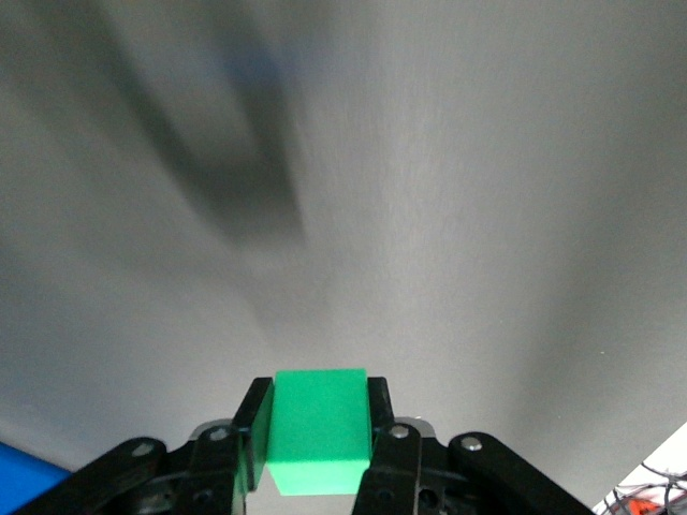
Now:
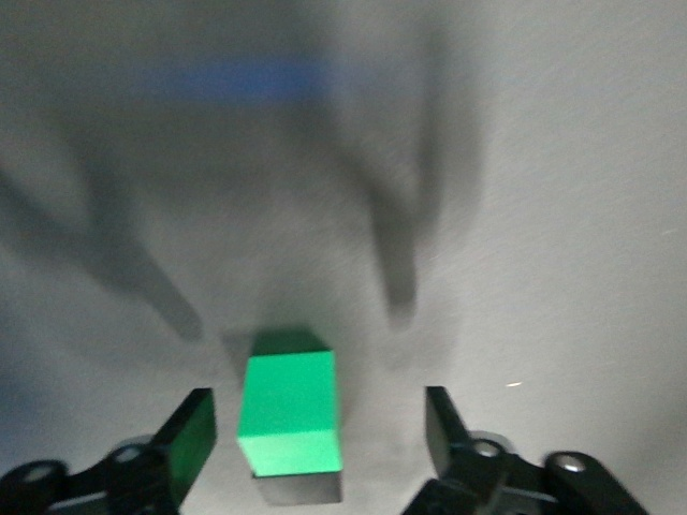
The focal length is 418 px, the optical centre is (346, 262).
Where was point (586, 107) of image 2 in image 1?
[402, 337]
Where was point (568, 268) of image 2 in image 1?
[421, 378]
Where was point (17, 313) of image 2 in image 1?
[166, 420]
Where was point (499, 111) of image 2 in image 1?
[366, 343]
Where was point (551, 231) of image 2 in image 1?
[406, 369]
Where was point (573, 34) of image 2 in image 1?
[386, 324]
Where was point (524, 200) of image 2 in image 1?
[389, 362]
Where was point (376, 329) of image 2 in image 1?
hidden
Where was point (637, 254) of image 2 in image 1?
[452, 370]
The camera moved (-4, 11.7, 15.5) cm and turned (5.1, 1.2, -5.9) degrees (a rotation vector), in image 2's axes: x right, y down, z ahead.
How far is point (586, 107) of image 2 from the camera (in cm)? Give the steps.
Match in image 1: (402, 337)
Lens distortion: small
Without the rotation = (402, 337) rotated by (-5.1, -1.2, 5.9) degrees = (384, 381)
Parallax in y = 381 - 107 = 274 px
Pixels from centre = 381 - 262 = 119 px
Depth = (focal length · move down - pixels from centre · move ahead) / parallax = (418 · 11.7 - 119 · 15.5) / 274 = (4890.6 - 1844.5) / 274 = 3046.1 / 274 = 11.1 cm
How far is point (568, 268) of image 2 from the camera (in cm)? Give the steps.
Match in image 1: (421, 378)
Lens distortion: small
Without the rotation = (421, 378) rotated by (-5.1, -1.2, 5.9) degrees = (400, 426)
Parallax in x = 400 - 568 = -168 px
Pixels from centre = 400 - 346 = 54 px
Depth = (focal length · move right - pixels from centre · move ahead) / parallax = (418 · (-4) - 54 · 15.5) / (-168) = (-1672 - 837) / (-168) = -2509 / (-168) = 14.9 cm
